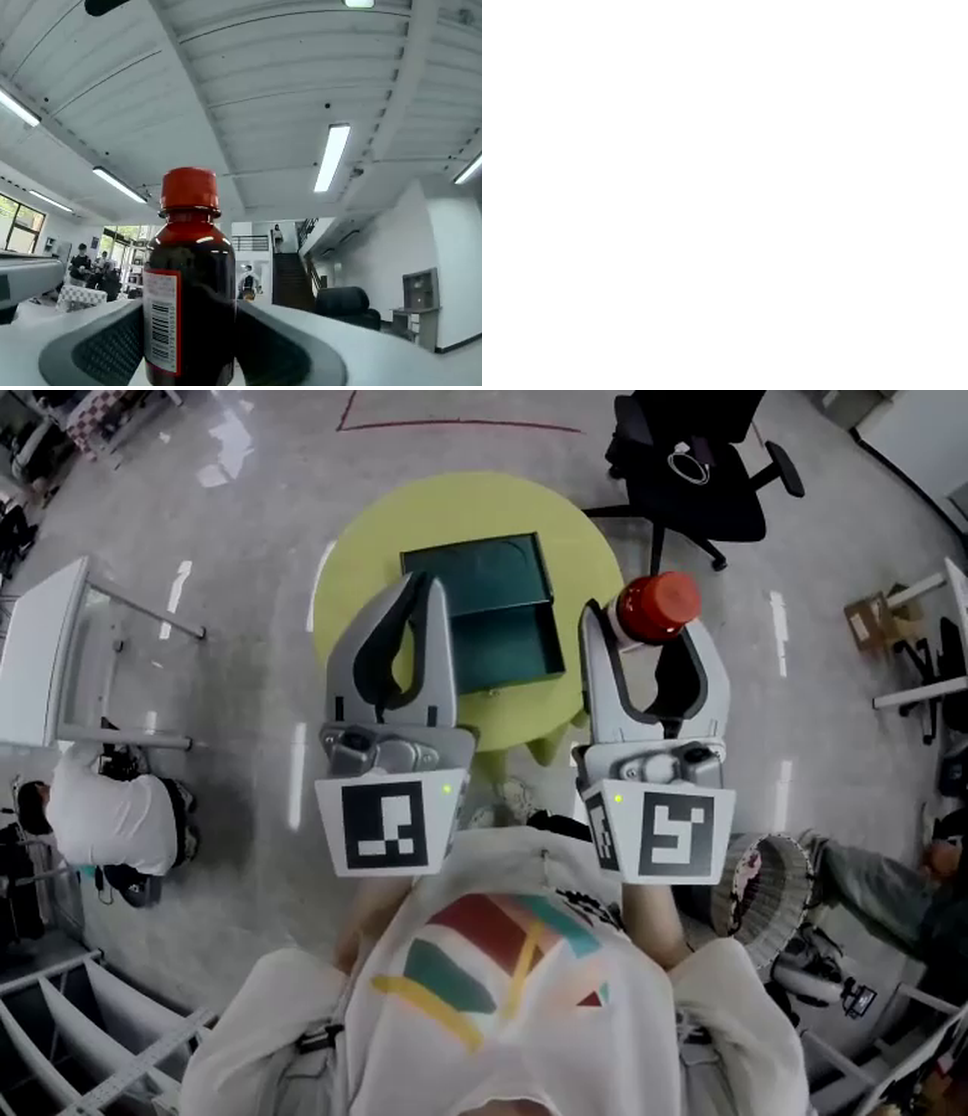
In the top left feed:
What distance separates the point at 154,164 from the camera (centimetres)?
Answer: Looks like 258.3 centimetres.
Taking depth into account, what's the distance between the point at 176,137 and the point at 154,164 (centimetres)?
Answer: I'd say 71.7 centimetres.
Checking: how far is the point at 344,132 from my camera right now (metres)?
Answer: 1.653 metres.
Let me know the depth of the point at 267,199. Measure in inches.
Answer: Somewhere near 143.7 inches.
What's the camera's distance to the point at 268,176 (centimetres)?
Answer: 296.1 centimetres.
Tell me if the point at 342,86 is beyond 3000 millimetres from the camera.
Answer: no
